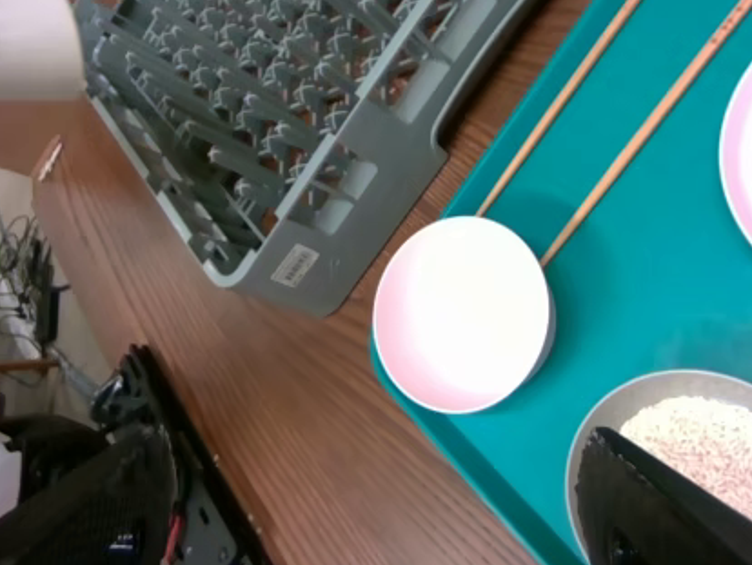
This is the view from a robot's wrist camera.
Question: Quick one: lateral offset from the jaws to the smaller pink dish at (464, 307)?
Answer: right by 59 mm

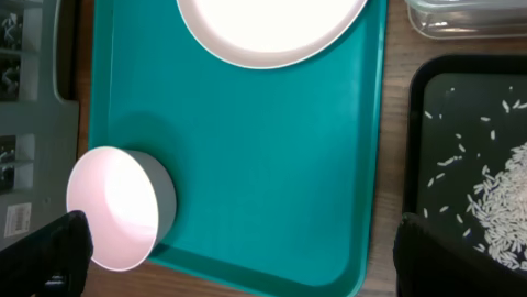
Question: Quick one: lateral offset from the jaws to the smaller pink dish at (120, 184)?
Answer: left by 131 mm

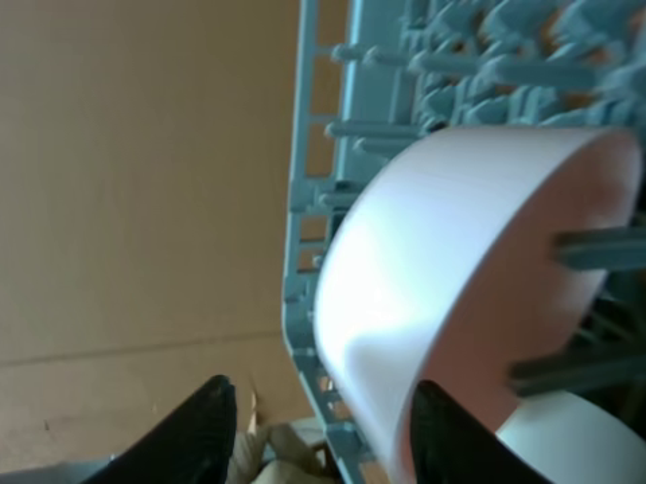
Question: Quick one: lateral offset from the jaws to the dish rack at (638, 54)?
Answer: right by 133 mm

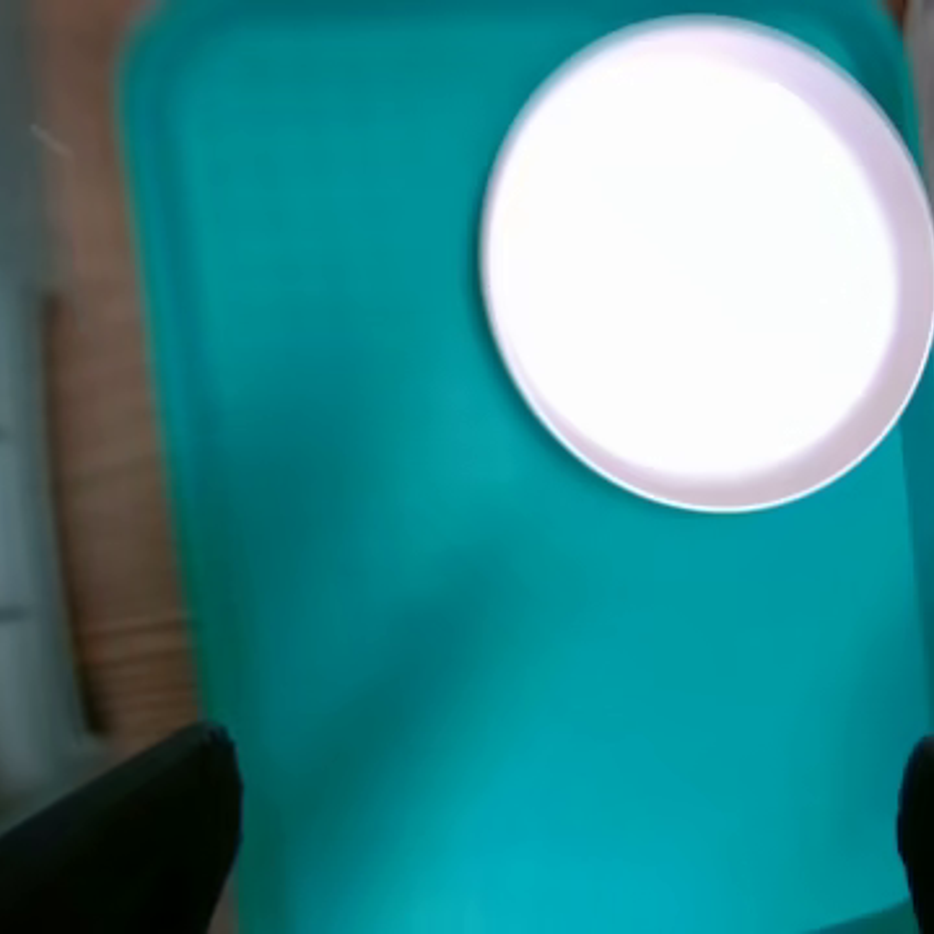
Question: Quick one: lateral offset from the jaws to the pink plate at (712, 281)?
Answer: right by 55 mm

